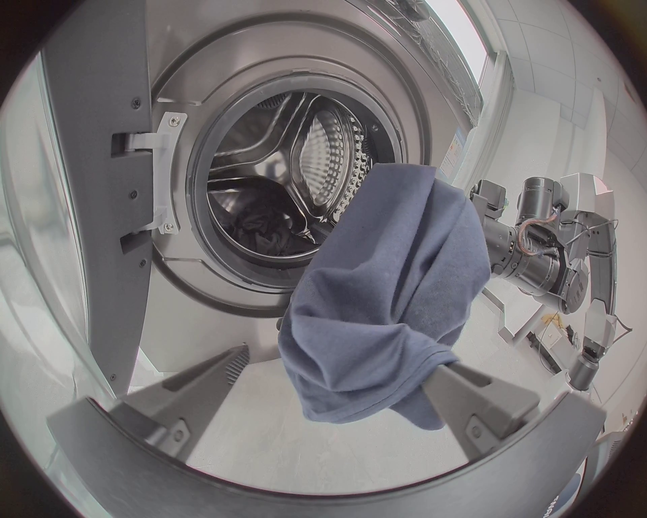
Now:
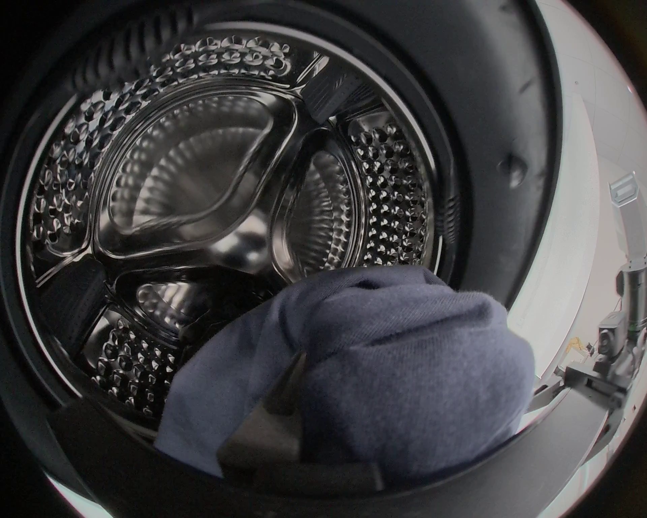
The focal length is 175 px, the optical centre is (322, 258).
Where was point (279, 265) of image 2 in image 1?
[294, 180]
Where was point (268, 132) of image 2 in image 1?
[288, 99]
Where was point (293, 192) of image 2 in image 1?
[303, 137]
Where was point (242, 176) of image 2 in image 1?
[274, 127]
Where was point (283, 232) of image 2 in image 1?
[298, 159]
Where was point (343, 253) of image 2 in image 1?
[337, 178]
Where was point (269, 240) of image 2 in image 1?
[289, 163]
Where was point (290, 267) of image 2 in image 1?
[301, 181]
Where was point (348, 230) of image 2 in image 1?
[340, 162]
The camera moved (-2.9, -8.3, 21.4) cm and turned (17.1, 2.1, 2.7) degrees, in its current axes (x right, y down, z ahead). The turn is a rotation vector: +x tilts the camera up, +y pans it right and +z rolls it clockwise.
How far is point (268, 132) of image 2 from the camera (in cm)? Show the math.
Same point in image 1: (288, 99)
Lens distortion: too large to triangulate
Depth ≈ 22.2 cm
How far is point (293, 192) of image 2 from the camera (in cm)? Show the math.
Same point in image 1: (303, 137)
Lens distortion: too large to triangulate
Depth ≈ 27.5 cm
